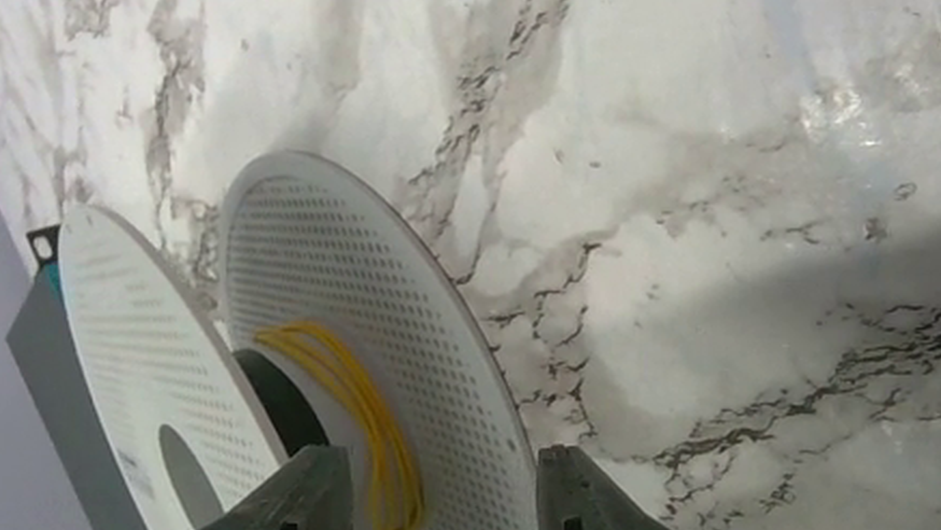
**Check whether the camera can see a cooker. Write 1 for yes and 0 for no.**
0

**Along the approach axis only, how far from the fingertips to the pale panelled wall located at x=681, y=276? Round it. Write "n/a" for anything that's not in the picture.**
n/a

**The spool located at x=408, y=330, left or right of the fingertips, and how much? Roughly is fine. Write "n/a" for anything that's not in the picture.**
14 millimetres to the left

